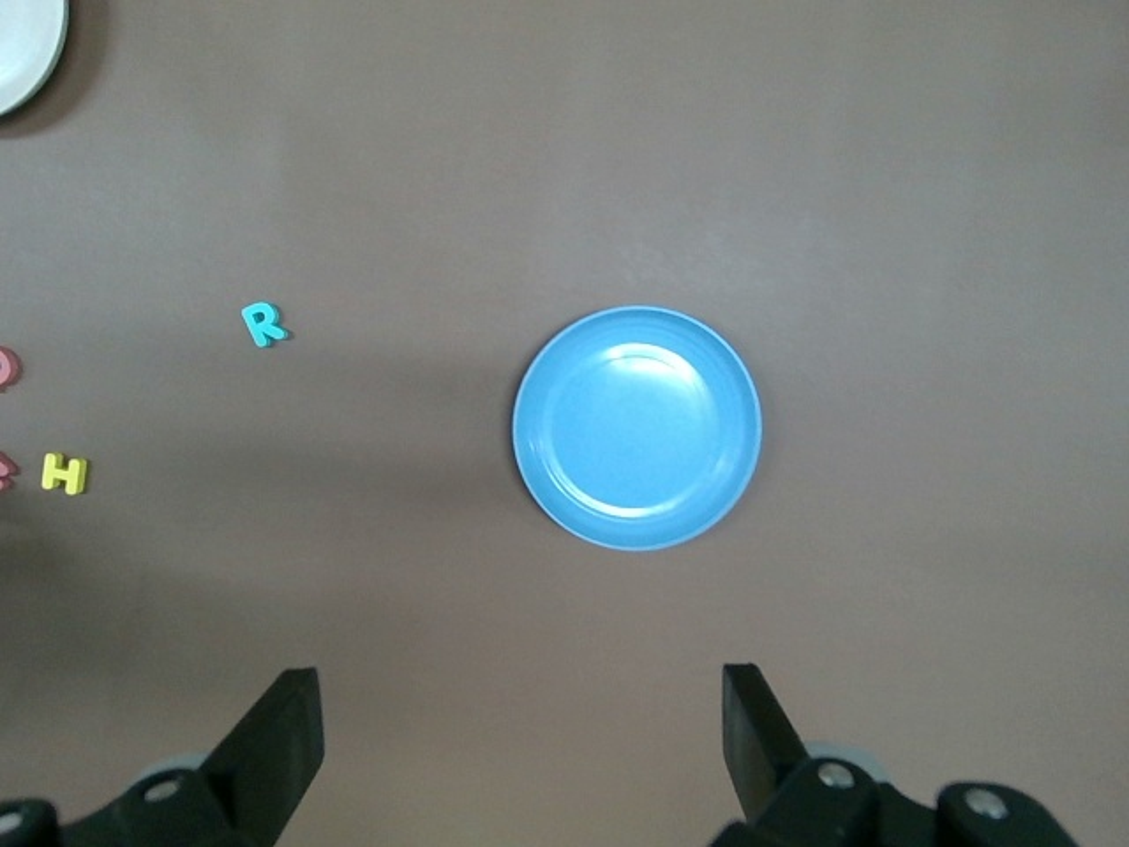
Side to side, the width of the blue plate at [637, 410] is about 19.6 centimeters.
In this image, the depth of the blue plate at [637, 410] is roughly 55.6 centimeters.
